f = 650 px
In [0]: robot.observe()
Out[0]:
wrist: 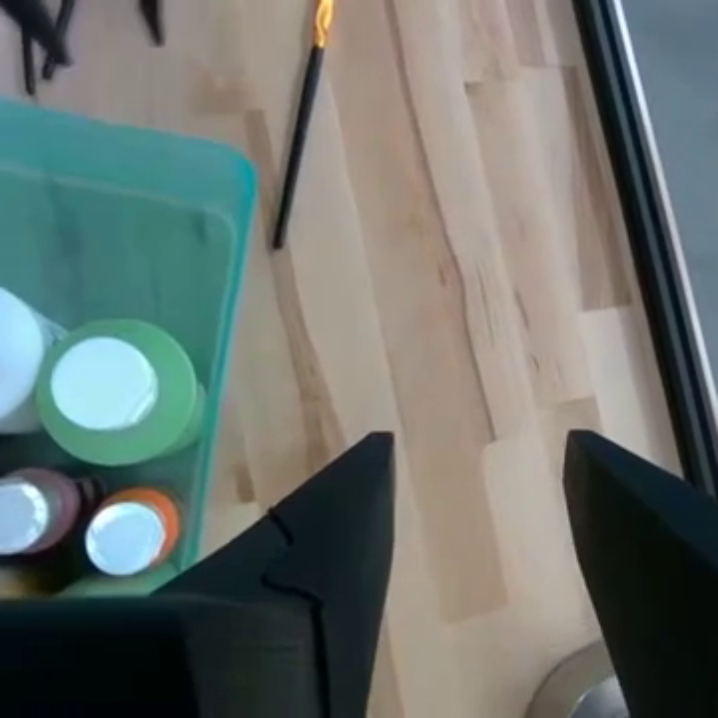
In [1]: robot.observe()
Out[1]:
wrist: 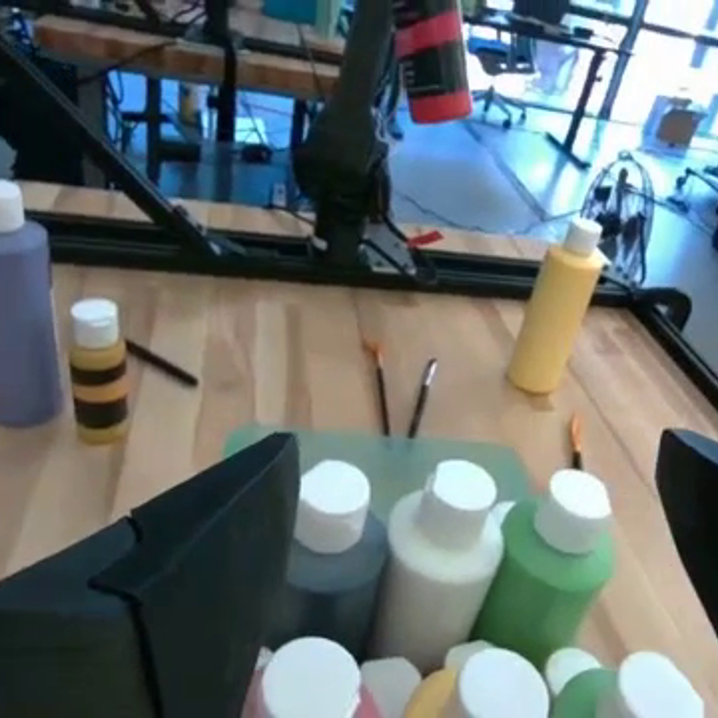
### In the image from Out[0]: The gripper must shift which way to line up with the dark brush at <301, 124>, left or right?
left

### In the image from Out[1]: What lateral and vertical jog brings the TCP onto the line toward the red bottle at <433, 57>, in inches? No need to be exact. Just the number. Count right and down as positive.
(0, -3)

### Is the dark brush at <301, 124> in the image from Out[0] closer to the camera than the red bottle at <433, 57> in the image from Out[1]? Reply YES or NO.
NO

